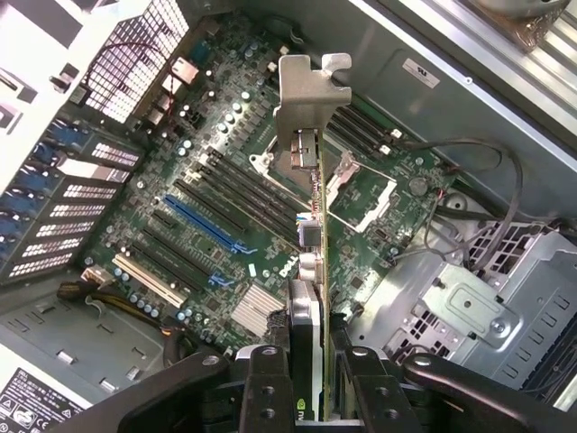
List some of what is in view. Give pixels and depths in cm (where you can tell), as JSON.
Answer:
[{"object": "drive cage", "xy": [468, 307], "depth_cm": 31.0}, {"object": "bracket", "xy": [311, 99], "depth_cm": 13.1}, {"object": "gpu", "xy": [311, 298]}]

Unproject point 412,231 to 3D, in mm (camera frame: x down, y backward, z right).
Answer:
(11, -386, 136)

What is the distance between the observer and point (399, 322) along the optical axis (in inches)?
15.91

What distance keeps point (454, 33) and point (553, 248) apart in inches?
10.20

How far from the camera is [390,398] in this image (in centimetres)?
8.3

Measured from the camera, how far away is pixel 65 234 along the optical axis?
1.078 ft

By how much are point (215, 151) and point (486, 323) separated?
0.31 meters

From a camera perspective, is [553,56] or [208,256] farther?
[553,56]

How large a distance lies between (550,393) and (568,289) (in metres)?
0.10

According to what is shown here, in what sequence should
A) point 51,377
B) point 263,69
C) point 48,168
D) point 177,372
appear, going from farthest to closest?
point 263,69, point 48,168, point 51,377, point 177,372

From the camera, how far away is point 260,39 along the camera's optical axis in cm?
37.4

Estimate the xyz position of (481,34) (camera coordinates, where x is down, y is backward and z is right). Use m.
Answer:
(-0.214, -0.404, 0.224)

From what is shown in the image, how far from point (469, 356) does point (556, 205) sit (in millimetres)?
157

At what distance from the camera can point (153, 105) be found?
1.179 feet

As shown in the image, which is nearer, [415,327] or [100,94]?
[100,94]

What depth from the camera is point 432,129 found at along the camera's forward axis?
1.116ft

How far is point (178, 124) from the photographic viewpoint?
0.37 m

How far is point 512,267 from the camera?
1.049 feet
